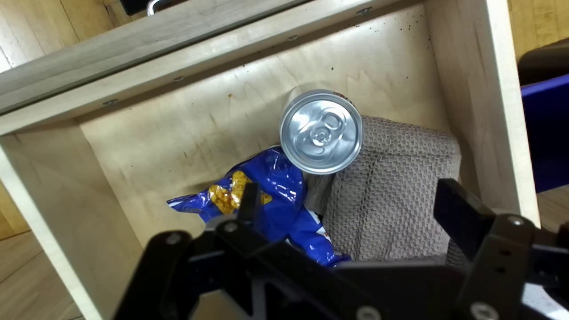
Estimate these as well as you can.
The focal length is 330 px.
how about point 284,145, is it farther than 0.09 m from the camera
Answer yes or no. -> Yes.
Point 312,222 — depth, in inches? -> Depth: 12.1 in.
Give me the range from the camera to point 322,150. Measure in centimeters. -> Looks like 21.9 cm.
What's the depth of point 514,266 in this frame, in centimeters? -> 8.8 cm, roughly.
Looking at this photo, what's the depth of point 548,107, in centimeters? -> 60.3 cm from the camera.
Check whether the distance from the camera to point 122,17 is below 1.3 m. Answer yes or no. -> Yes.
